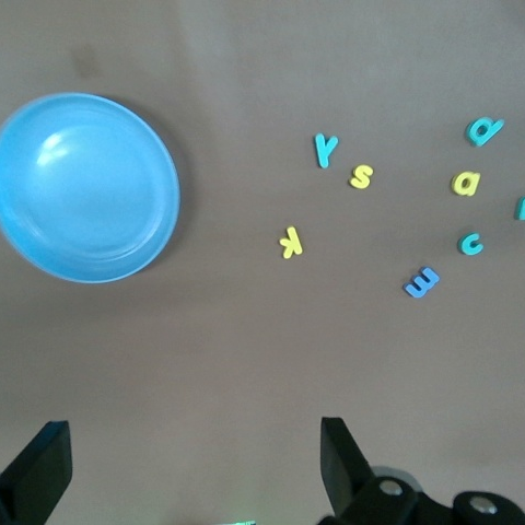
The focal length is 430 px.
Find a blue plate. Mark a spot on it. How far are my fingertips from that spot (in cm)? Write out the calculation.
Where the fingertips would meet: pixel (197, 427), depth: about 16.4 cm
Blue plate: pixel (83, 188), depth: about 45.7 cm
Forward = object depth - fingertip depth = 45.7 - 16.4 = 29.3 cm
Right of the fingertips: about -14.2 cm
Down from the fingertips: about -14.7 cm
Total distance = sqrt(forward^2 + right^2 + down^2) = sqrt(29.3^2 + (-14.2)^2 + (-14.7)^2) = 35.7 cm
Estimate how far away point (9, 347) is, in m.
0.527
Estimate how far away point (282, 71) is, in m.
0.424
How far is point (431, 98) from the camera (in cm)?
43.4
